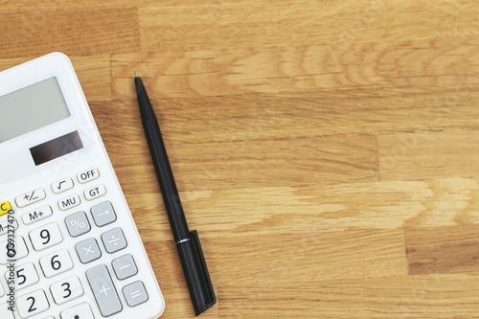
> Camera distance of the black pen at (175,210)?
22 inches
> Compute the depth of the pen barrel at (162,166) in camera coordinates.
22 inches
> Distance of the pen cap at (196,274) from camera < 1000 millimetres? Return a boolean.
true
